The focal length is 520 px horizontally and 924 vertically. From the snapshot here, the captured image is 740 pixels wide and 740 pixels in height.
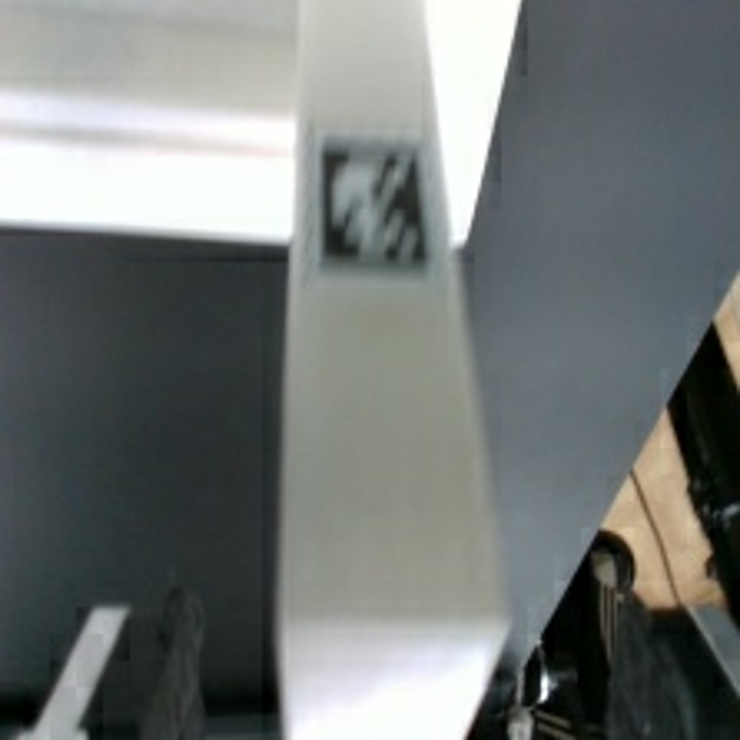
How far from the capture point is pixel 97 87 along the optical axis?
161 mm

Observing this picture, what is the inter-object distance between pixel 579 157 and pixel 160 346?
192mm

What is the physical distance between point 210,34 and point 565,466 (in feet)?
0.83

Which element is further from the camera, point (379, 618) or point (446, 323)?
point (446, 323)

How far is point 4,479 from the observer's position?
0.28 metres

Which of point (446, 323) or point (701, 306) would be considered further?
point (701, 306)

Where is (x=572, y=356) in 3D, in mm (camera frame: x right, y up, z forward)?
(107, 4, 277)

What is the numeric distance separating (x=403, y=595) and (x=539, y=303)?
20.0 cm

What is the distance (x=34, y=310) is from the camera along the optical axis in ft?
0.76

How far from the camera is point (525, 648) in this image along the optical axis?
462 millimetres

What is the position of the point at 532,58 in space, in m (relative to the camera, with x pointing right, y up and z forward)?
(0.060, 0.065, 0.192)

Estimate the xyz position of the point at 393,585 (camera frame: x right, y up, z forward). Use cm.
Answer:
(0.3, -1.8, 7.6)

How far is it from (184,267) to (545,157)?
0.506 feet

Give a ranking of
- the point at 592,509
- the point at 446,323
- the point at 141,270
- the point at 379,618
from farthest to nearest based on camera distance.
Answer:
the point at 592,509 > the point at 141,270 > the point at 446,323 > the point at 379,618

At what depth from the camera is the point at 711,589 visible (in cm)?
226.1

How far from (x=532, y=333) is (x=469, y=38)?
130 millimetres

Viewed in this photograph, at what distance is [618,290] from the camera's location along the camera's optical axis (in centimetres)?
25.6

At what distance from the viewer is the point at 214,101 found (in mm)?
166

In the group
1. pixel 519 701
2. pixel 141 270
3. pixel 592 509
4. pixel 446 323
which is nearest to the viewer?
pixel 446 323

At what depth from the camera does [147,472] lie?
0.29 metres

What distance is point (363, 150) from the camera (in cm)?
11.1

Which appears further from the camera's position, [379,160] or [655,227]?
[655,227]
